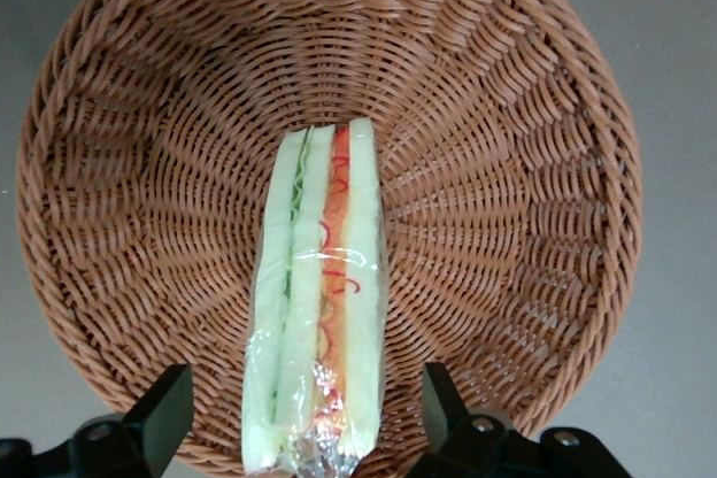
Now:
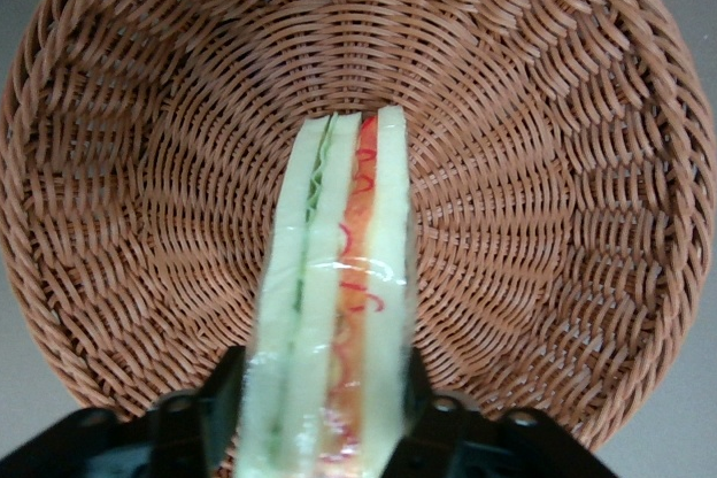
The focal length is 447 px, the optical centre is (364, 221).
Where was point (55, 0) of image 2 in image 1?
[67, 40]
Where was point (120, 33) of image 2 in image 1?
[122, 65]
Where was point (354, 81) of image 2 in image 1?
[328, 97]
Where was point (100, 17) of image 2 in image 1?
[105, 52]
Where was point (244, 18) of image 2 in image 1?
[229, 46]
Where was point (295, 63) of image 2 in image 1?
[276, 83]
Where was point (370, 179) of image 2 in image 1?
[345, 182]
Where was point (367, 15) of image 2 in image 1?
[336, 39]
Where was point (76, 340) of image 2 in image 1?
[91, 335]
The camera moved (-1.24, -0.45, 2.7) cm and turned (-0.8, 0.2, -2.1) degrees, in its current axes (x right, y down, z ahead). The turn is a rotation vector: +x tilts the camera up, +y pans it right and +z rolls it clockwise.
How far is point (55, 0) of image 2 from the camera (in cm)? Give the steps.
In image 1: (67, 40)
Lens distortion: small
With the camera's turn undone = (67, 40) rotated by (0.8, -0.2, 2.1) degrees = (70, 21)
Parallax in y = 21 - 0 = 21 px
Pixels from centre = 21 - 221 = -200 px
Depth = (focal length × move down - pixels from centre × move ahead) / parallax = (447 × (-0.45) - (-200) × 2.7) / 21 = (-201.15 - (-540)) / 21 = 338.85 / 21 = 16.1 cm
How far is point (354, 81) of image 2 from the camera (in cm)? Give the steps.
In image 1: (328, 97)
Lens distortion: small
With the camera's turn undone = (328, 97) rotated by (0.8, -0.2, 2.1) degrees = (331, 89)
Parallax in x = 331 - 354 = -23 px
Pixels from centre = 331 - 364 = -33 px
Depth = (focal length × move right - pixels from centre × move ahead) / parallax = (447 × (-1.24) - (-33) × 2.7) / (-23) = (-554.28 - (-89.1)) / (-23) = -465.18 / (-23) = 20.2 cm
